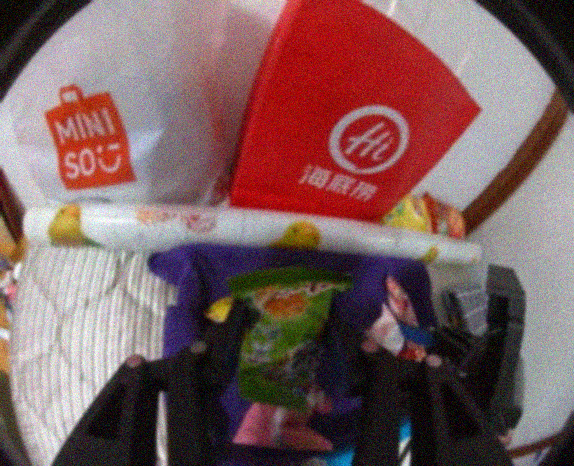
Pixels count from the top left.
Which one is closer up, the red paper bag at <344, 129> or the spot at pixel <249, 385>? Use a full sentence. Comparing the red paper bag at <344, 129> and the spot at pixel <249, 385>, the smaller distance from the camera belongs to the spot at pixel <249, 385>.
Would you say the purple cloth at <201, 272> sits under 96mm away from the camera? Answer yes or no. no
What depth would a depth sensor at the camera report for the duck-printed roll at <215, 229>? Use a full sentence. The duck-printed roll at <215, 229> lies at roughly 190mm from the camera.
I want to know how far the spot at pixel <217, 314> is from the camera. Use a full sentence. From where the picture was taken, the spot at pixel <217, 314> is about 182mm away.
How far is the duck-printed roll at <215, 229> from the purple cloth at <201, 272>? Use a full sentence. distance from the duck-printed roll at <215, 229> to the purple cloth at <201, 272> is roughly 41mm
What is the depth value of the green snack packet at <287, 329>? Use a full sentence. Seen from the camera, the green snack packet at <287, 329> lies at a depth of 94mm.
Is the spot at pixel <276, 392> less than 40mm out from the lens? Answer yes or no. no
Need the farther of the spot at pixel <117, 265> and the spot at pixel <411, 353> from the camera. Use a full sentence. In this photo, of the spot at pixel <117, 265> and the spot at pixel <411, 353>, the more distant one is the spot at pixel <411, 353>.
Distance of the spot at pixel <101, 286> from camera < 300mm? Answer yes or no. yes
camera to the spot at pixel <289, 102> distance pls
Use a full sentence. The range from the camera to the spot at pixel <289, 102> is 148mm.
